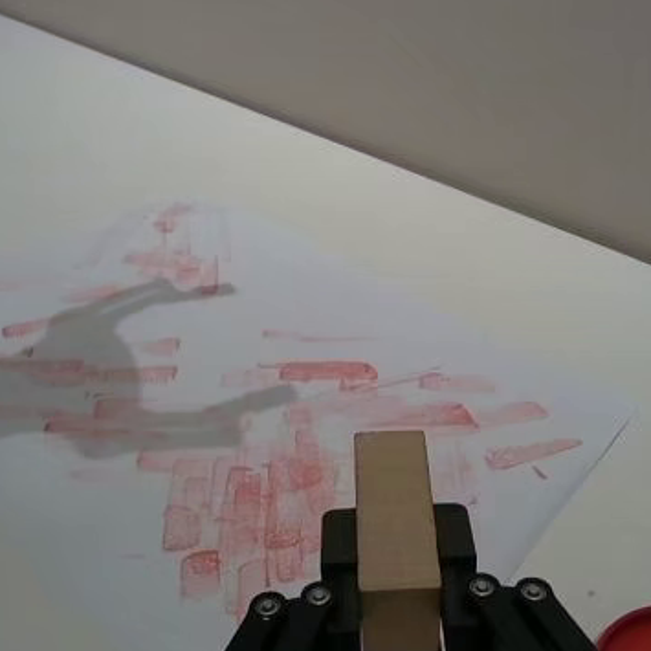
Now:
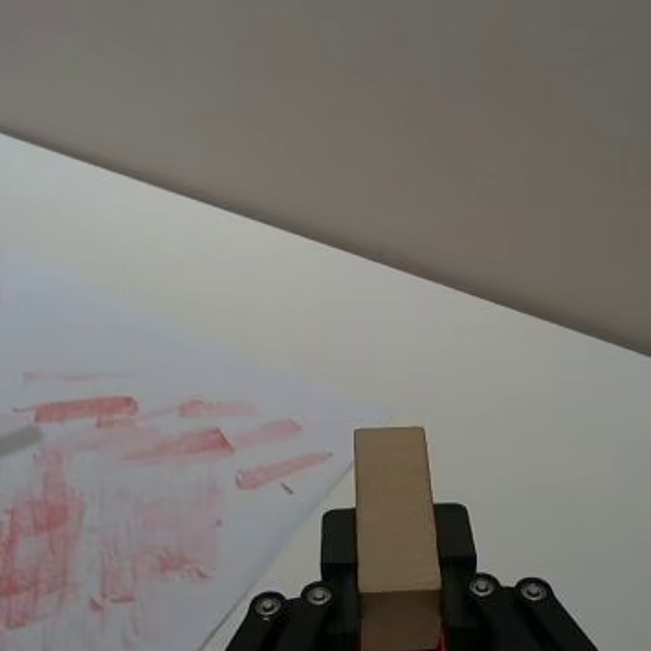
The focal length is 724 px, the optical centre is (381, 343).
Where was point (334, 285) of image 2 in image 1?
[559, 266]
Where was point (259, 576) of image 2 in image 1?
[519, 560]
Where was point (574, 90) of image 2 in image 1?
out of view
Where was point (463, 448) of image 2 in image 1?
out of view
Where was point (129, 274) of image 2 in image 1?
[353, 240]
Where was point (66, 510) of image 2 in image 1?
[321, 471]
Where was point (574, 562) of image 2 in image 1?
out of view
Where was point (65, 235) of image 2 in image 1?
[287, 198]
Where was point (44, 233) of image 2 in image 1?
[268, 196]
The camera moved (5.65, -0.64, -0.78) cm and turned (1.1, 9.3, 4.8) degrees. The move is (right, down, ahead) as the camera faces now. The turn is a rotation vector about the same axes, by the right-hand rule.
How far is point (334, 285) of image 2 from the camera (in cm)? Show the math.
Same point in image 1: (559, 266)
Lens distortion: small
Without the rotation = (559, 266) rotated by (-1.1, -9.3, -4.8) degrees = (432, 272)
Parallax in x = 432 - 334 = 98 px
Pixels from centre = 432 - 381 = 51 px
Depth = (focal length × move right - pixels from centre × move ahead) / parallax = (724 × 5.65 - 51 × (-0.78)) / 98 = (4090.6 - (-39.78)) / 98 = 4130.38 / 98 = 42.1 cm
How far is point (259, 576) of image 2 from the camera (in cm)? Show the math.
Same point in image 1: (519, 560)
Lens distortion: small
Without the rotation = (519, 560) rotated by (-1.1, -9.3, -4.8) degrees = (418, 564)
Parallax in x = 418 - 259 = 159 px
Pixels from centre = 418 - 381 = 37 px
Depth = (focal length × move right - pixels from centre × move ahead) / parallax = (724 × 5.65 - 37 × (-0.78)) / 159 = (4090.6 - (-28.86)) / 159 = 4119.46 / 159 = 25.9 cm
